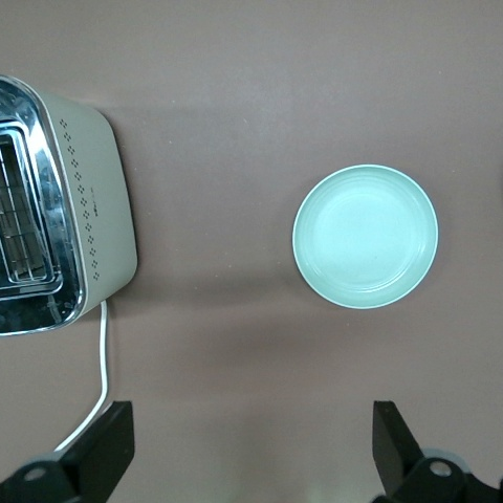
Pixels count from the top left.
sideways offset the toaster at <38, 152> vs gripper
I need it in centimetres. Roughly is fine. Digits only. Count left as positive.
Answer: 22
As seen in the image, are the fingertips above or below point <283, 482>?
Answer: above
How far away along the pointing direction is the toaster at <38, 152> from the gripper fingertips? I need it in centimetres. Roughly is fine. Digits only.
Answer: 22
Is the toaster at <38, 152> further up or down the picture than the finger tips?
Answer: up
